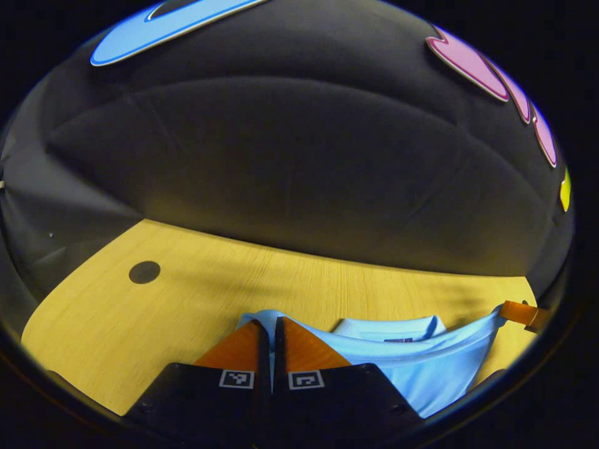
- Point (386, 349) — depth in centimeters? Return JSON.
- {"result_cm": 15.9}
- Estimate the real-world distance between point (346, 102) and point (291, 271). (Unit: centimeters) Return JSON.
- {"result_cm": 23.9}
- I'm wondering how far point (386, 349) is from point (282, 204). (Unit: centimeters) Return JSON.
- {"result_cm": 22.1}
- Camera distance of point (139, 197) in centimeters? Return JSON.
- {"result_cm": 25.1}
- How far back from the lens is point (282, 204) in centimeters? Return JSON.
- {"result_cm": 22.6}
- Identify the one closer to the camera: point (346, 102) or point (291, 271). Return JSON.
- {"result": "point (346, 102)"}
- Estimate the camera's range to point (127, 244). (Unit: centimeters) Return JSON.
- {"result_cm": 25.0}
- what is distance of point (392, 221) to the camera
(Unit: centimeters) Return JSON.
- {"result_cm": 21.9}
